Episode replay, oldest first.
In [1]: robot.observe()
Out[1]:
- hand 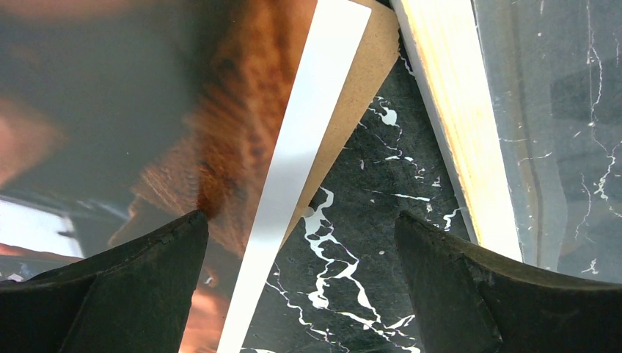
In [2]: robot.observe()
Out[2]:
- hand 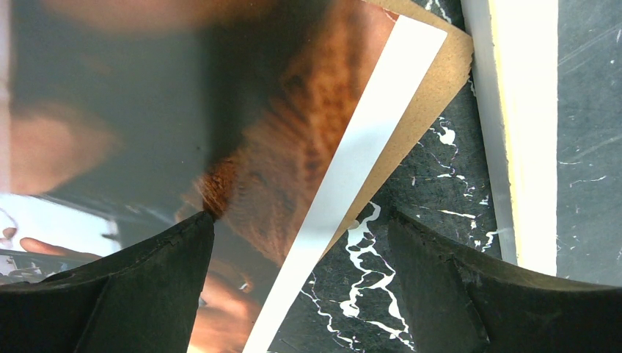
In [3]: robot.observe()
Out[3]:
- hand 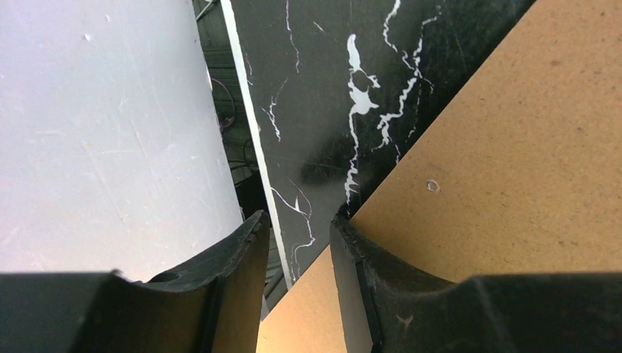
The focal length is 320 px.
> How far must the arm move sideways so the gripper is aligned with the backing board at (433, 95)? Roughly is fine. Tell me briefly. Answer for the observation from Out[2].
Maybe 5 centimetres to the right.
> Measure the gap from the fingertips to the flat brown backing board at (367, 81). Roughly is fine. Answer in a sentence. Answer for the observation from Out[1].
That's about 7 centimetres.
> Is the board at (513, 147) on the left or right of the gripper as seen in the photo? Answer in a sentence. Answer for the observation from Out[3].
I'd say right.
